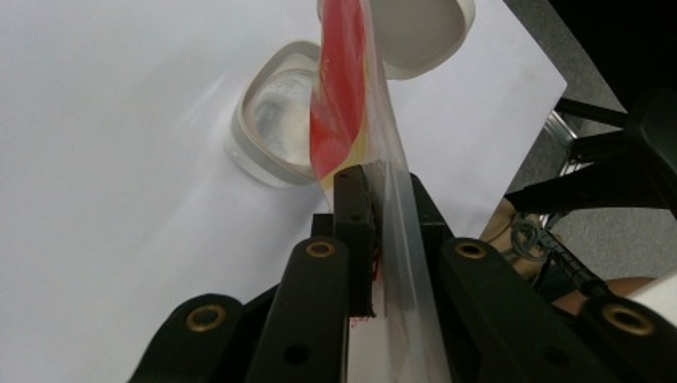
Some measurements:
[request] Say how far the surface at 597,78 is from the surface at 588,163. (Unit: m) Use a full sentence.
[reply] The 3D distance between the surface at 597,78 and the surface at 588,163 comes to 0.37 metres.
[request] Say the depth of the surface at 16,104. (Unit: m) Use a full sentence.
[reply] The camera sees the surface at 16,104 at a depth of 0.23 metres.
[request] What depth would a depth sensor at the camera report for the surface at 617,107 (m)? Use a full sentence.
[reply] The distance between the lens and the surface at 617,107 is 1.47 metres.
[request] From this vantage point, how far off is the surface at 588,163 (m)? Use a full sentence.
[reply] Looking through the camera, the surface at 588,163 is about 1.40 metres away.
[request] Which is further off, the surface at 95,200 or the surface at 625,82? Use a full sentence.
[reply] When the surface at 95,200 and the surface at 625,82 are compared by camera distance, the farther is the surface at 625,82.
